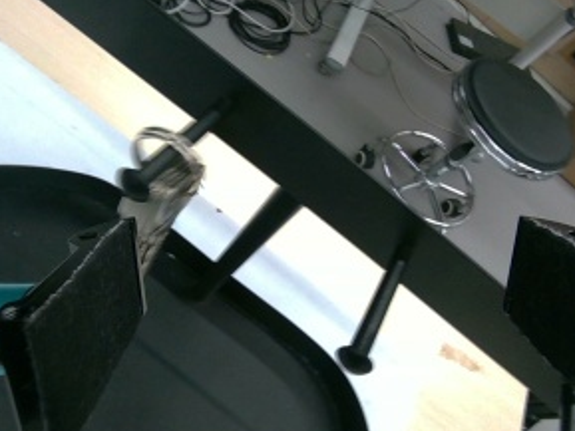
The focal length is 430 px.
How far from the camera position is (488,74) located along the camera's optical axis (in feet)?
3.119

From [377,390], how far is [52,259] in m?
0.239

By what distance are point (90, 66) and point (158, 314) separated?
0.698 ft

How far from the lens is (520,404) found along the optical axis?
1.221 feet

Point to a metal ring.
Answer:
[146,136]

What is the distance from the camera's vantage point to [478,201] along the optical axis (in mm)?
1423

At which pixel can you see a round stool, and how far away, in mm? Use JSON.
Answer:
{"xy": [516, 118], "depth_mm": 915}

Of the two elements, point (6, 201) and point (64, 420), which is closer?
point (64, 420)

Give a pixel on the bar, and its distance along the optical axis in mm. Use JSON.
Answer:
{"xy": [255, 114], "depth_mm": 117}

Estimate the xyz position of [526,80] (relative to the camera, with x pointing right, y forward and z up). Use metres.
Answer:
(0.549, 1.005, 0.311)

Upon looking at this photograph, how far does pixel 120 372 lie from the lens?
241 mm

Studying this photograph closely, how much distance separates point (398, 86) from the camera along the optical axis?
1560mm

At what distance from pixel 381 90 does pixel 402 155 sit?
1.140ft

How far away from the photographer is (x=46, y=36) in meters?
0.338

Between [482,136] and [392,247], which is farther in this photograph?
[482,136]

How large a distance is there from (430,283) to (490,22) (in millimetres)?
1727

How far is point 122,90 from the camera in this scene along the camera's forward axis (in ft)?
1.136

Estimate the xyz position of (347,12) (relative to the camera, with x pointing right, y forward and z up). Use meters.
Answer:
(0.213, 1.559, 0.727)

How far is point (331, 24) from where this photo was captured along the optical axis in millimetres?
1562

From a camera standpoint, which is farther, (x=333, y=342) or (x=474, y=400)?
(x=474, y=400)
